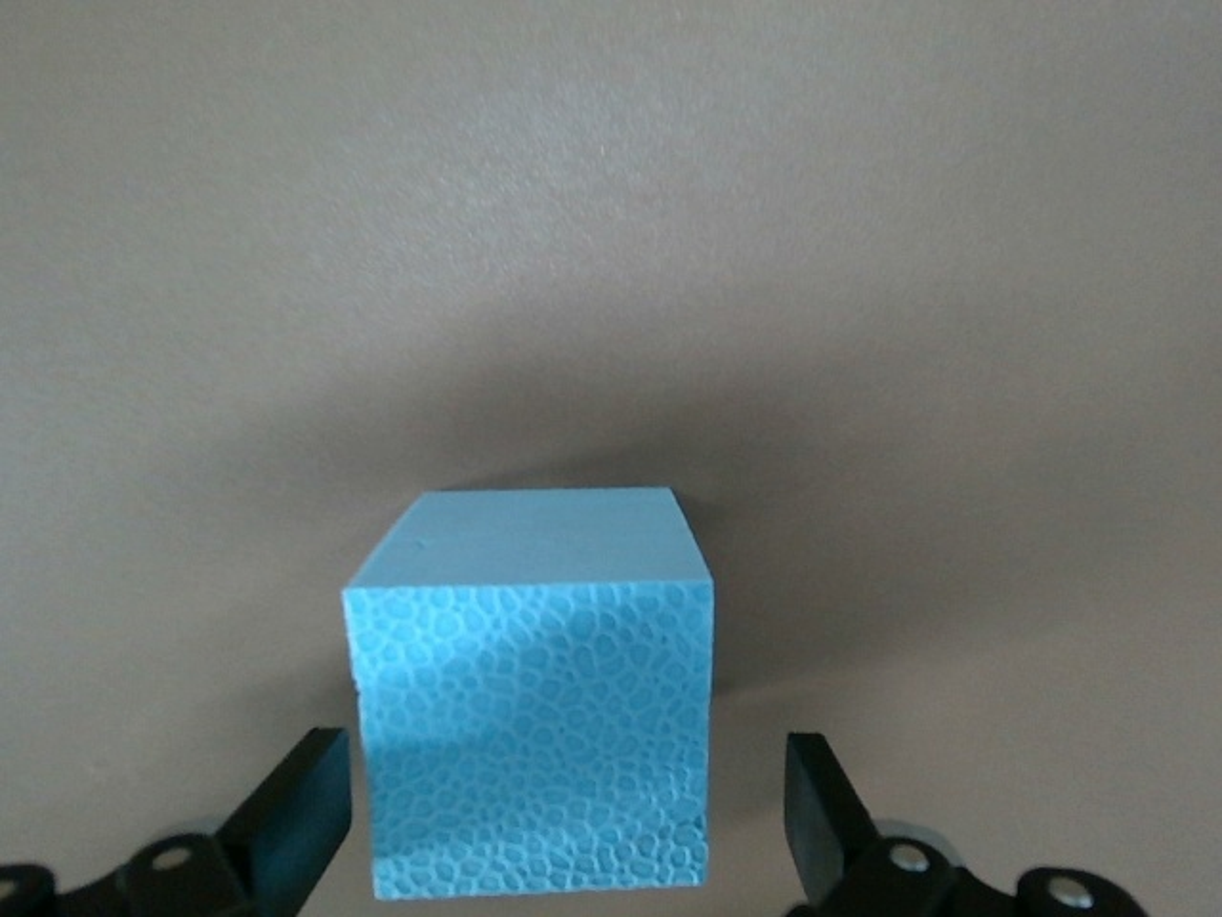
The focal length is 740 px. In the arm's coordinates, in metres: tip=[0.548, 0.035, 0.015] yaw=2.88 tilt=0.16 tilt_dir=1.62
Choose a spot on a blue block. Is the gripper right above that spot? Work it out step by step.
Blue block: at (531, 736)
Where the gripper would land: (570, 746)
Error right in the picture ≈ -0.005 m
Error up in the picture ≈ 0.028 m
Picture right, in the arm's axes = (cos(yaw), sin(yaw)) = (cos(2.88), sin(2.88)) = (-0.966, 0.259)
Picture up, in the arm's axes = (-sin(yaw), cos(yaw)) = (-0.259, -0.966)
Move = error right × picture right + error up × picture up = -0.005 × (-0.966, 0.259) + 0.028 × (-0.259, -0.966) = (-0.002, -0.028) m
New position = tip + move = (0.548, 0.035) + (-0.002, -0.028) = (0.546, 0.007) m
Distance to move = √((-0.002)² + (-0.028)²) = 0.028 m
Lined up (within 0.02 m)? 0.028 ≥ 0.02, so no
